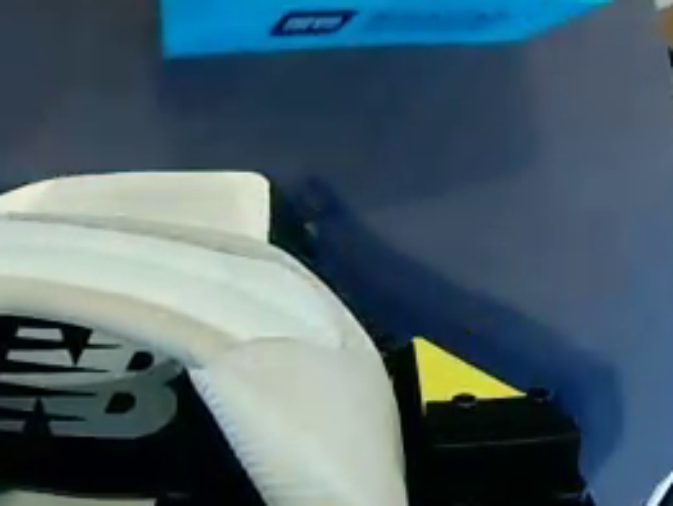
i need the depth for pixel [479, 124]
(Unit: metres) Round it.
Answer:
0.51
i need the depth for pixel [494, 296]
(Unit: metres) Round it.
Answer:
0.52
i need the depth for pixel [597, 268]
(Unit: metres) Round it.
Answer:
0.58
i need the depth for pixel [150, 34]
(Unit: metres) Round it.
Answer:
0.39
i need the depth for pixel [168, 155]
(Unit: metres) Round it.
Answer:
0.41
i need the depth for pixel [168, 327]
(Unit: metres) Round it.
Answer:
0.08
